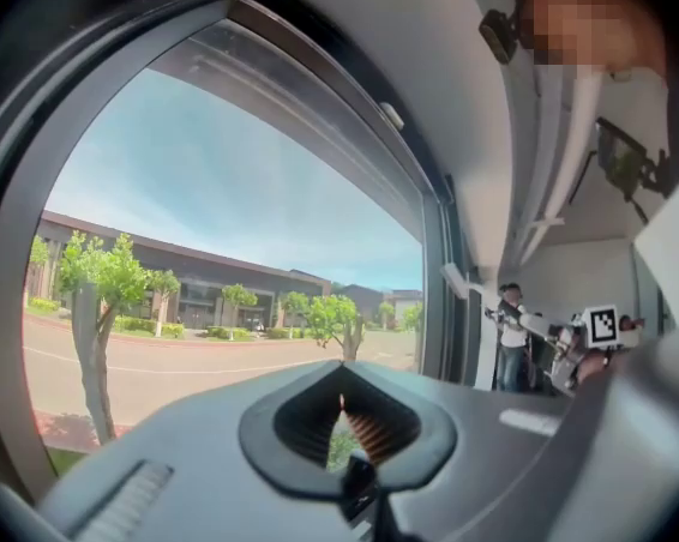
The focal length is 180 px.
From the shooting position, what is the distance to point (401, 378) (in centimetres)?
8.3

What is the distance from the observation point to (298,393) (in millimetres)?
69

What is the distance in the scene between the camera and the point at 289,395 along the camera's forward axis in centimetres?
6.7

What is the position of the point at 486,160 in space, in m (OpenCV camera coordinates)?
(0.513, -0.394, 0.482)

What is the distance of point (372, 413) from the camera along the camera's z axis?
0.077 m

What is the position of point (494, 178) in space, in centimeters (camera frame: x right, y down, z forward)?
(60.7, -37.1, 54.6)

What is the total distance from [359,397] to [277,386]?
0.044 m

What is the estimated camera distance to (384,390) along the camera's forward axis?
0.236 ft

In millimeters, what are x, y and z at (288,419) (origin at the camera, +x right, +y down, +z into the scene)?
(-21, 61, 61)

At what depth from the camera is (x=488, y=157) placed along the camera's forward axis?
1.537 ft

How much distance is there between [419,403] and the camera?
0.060 m

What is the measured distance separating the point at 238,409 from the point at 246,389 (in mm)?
16

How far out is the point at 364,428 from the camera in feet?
0.270

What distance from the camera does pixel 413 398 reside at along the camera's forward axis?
0.064 meters
